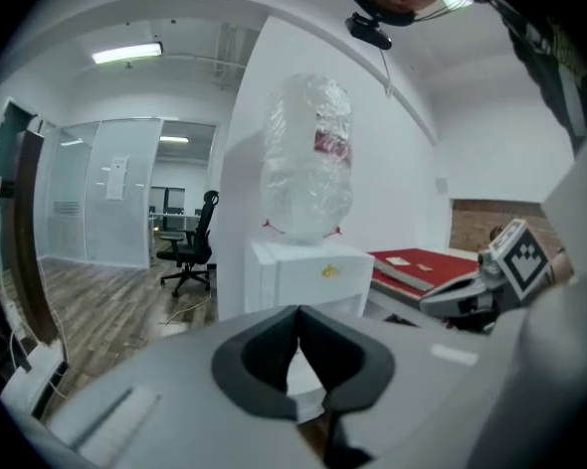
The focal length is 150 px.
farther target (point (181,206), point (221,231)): Point (181,206)
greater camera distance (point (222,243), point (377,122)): Point (377,122)
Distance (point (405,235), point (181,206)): 499.5 cm
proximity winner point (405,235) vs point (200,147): Point (405,235)
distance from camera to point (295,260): 24.9 cm
